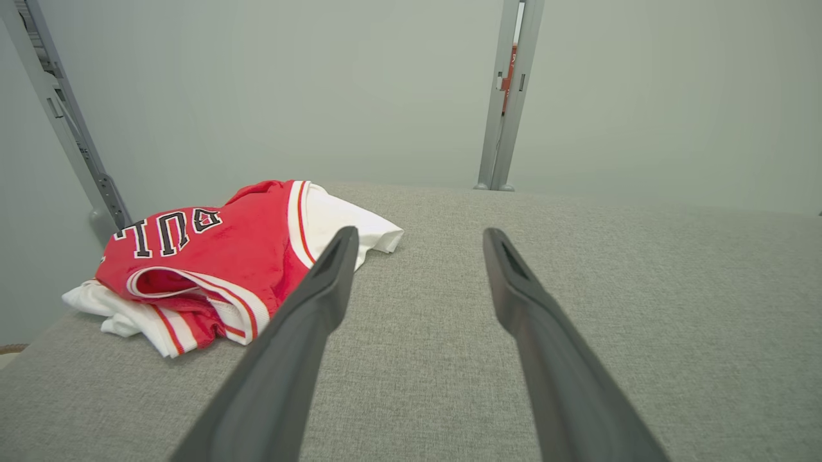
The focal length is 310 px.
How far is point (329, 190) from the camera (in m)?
0.450
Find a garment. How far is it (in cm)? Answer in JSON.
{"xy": [203, 267], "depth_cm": 24.7}
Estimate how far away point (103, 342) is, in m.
0.224
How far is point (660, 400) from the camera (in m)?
0.193
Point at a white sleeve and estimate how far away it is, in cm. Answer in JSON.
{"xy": [335, 213], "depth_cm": 31.8}
